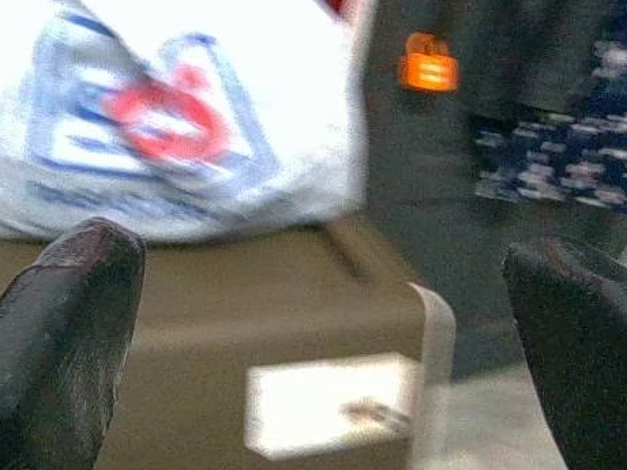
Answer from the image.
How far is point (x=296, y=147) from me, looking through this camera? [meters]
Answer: That's 0.424 meters.
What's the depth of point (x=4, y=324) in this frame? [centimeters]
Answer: Looks like 6.2 centimeters.
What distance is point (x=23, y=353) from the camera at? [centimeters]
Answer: Close to 5.9 centimeters.
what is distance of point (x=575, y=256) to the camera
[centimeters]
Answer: The depth is 8.8 centimeters.
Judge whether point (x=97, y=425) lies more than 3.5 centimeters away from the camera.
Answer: Yes
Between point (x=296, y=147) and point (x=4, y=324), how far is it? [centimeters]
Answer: 37.0 centimeters
